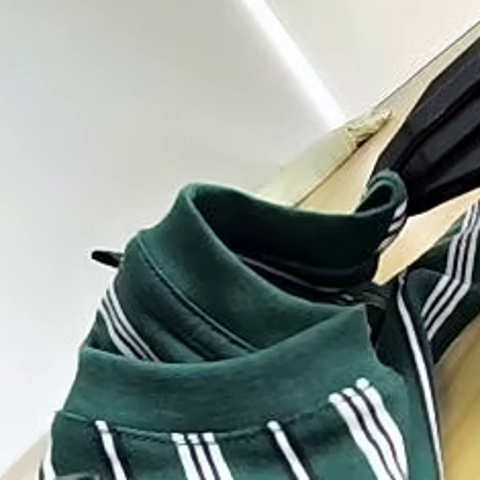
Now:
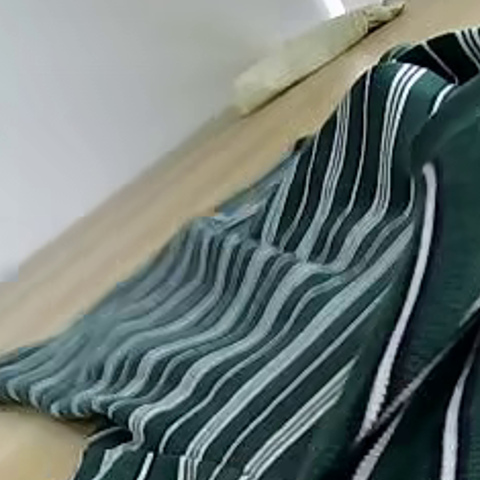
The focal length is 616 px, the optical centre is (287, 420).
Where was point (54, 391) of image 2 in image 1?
out of view
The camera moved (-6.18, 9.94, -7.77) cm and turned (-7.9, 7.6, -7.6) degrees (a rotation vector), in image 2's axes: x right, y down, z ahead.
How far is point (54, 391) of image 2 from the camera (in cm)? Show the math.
In image 1: out of view, so can't triangulate
Estimated depth ≈ 31.0 cm
